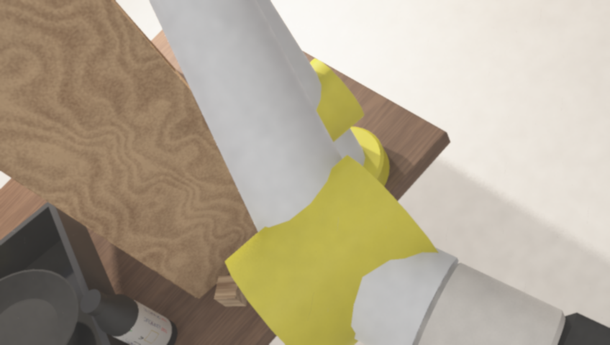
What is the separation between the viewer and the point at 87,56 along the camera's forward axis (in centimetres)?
57.6

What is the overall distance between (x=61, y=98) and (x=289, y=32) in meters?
0.24

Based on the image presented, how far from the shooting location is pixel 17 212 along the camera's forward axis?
113.7 centimetres

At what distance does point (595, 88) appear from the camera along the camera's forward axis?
1.52 meters

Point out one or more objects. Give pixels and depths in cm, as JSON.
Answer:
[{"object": "bottle", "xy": [129, 319], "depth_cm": 77.8}]

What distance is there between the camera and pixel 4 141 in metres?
0.58

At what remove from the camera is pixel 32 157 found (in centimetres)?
60.7

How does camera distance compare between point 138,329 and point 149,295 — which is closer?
point 138,329

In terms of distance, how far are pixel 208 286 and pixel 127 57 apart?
0.39 m

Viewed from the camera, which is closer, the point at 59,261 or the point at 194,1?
the point at 194,1

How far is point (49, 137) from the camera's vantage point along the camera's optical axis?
604 millimetres

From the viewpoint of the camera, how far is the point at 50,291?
37.17 inches

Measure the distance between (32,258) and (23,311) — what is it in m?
0.13

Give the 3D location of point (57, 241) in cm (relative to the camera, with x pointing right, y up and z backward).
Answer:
(-41.9, -11.6, -104.9)

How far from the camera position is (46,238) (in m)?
1.03

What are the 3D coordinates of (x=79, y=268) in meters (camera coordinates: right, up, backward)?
(-0.328, -0.140, -0.899)

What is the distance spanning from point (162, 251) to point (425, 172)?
94.8 cm

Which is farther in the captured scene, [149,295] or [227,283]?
[149,295]
